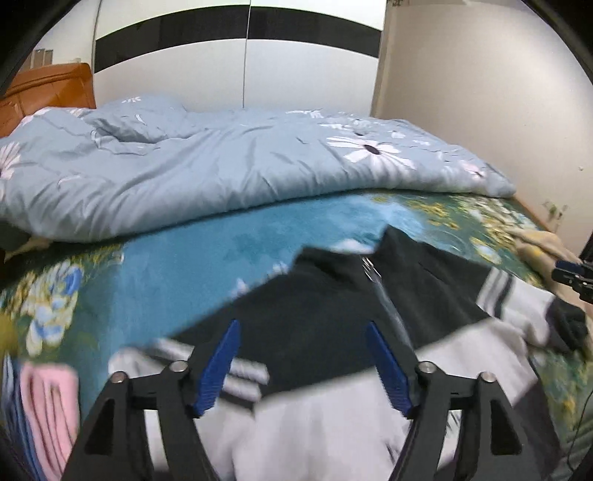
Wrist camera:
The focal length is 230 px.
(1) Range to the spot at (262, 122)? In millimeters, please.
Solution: Estimated at 580 mm.
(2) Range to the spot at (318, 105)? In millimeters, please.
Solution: Estimated at 1406 mm.
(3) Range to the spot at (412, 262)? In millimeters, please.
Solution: Estimated at 256 mm.
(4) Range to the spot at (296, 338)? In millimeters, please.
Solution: Estimated at 198 mm.
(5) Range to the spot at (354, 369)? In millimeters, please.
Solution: Estimated at 192 mm.
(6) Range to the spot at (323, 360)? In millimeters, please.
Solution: Estimated at 192 mm.
